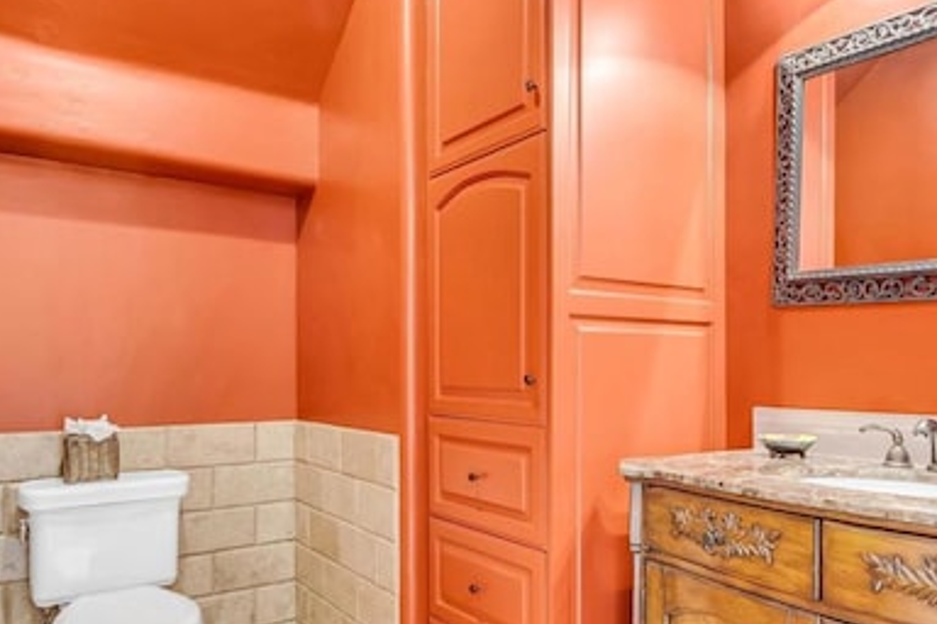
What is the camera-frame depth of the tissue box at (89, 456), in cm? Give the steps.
Edge pixels: (60, 458), (119, 458)
True size across the view: about 19.1 cm
Size in the image = 119 - 60 = 59 px
Focal length: about 730 px
Distance from the camera = focal length * true size / size in the image = 730 * 19.1 / 59 = 236.3 cm
